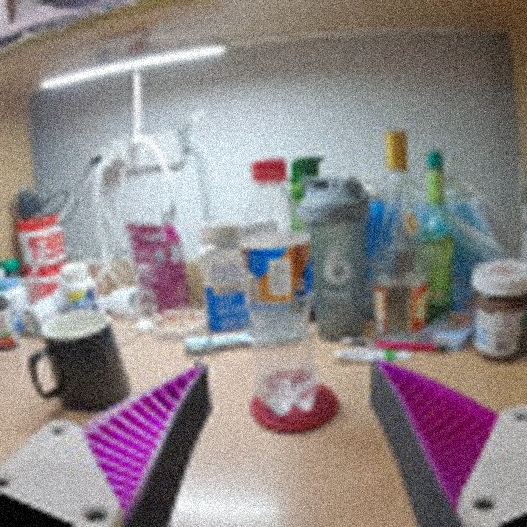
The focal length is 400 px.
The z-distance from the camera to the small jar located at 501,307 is 40.9 centimeters.
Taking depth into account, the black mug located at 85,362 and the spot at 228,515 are 23.1 centimeters apart.
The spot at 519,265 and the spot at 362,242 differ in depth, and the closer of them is the spot at 519,265.
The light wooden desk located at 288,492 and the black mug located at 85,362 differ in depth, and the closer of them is the light wooden desk.
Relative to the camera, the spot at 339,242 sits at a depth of 51.7 centimeters.
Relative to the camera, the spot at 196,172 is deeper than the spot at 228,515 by 57.1 centimeters.
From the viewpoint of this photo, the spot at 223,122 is 80.0 centimeters away.
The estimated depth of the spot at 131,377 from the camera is 50.3 centimeters.
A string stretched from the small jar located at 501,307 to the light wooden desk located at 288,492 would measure 30.9 centimeters.
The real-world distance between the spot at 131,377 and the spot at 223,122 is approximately 54.1 centimeters.
